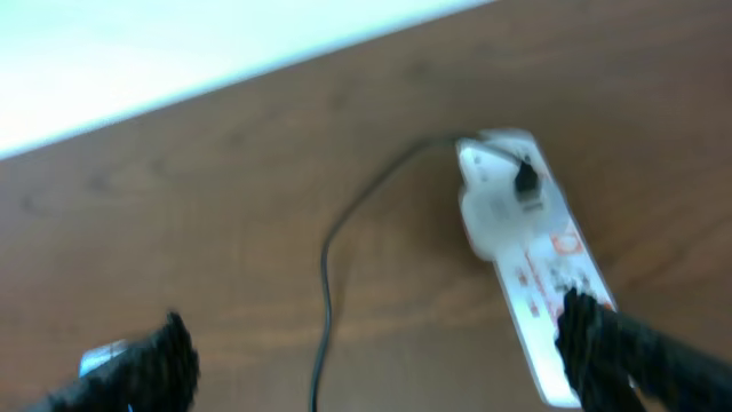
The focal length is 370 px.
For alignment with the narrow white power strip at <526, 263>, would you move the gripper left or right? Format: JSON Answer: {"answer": "right"}
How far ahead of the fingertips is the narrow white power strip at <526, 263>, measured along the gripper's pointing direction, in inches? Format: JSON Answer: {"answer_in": 6.2}
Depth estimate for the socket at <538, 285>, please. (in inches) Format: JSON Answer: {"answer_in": 10.3}
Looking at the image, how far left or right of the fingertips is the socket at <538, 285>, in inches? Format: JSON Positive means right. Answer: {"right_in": 4.9}
